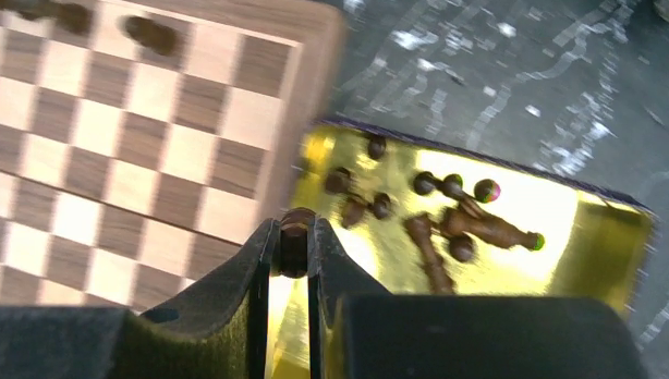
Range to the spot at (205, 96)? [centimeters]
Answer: 27.0 centimeters, roughly.
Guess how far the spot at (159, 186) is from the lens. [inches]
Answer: I'd say 10.9 inches.
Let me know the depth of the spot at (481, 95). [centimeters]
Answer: The camera is 27.5 centimeters from the spot at (481, 95).
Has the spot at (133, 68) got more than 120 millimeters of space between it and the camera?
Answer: yes
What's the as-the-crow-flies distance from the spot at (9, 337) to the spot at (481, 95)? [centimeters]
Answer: Roughly 27.3 centimeters.
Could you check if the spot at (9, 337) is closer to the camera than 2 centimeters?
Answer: no
